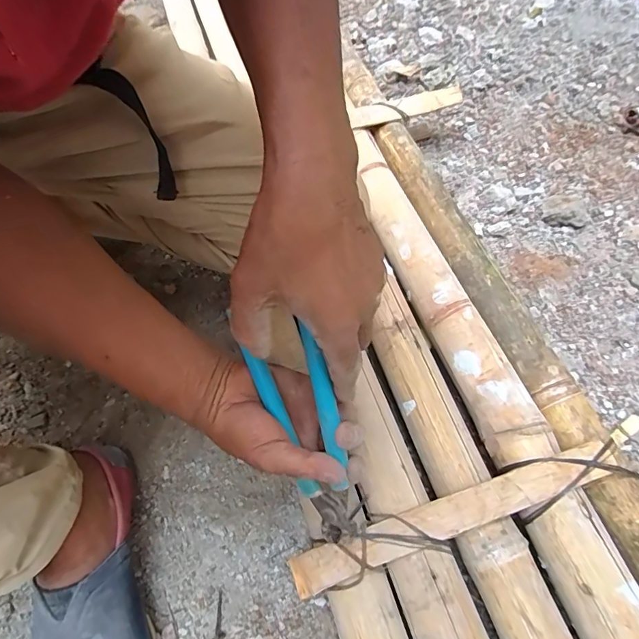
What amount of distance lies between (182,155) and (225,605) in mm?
437

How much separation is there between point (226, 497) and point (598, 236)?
2.004ft

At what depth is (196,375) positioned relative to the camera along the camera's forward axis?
33.9 cm

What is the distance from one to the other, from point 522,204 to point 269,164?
0.558 metres

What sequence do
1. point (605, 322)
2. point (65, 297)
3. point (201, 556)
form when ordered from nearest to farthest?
point (65, 297)
point (201, 556)
point (605, 322)

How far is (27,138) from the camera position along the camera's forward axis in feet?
1.141

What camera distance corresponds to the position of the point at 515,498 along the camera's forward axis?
1.266 ft

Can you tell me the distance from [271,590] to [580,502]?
306mm

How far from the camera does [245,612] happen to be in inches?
16.21

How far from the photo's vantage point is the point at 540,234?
2.106 feet

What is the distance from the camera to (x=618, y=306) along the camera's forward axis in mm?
578

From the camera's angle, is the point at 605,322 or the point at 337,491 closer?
the point at 337,491

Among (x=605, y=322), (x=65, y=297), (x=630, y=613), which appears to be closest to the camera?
(x=65, y=297)

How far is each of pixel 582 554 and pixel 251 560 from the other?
30.7cm

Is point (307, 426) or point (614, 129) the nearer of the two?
point (307, 426)

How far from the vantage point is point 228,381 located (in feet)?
1.135

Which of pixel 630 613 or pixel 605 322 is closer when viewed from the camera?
pixel 630 613

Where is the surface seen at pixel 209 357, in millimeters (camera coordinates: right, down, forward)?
(-89, 31, 345)

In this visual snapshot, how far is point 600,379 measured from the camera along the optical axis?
53.2 cm

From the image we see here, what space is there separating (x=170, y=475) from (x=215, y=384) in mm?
207

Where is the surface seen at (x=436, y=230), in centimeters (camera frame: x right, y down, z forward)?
(15.3, -11.6, 58.6)

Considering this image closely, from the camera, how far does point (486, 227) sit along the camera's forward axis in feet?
2.153

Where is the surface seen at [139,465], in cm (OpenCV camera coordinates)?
(-20.9, 16.9, 48.5)
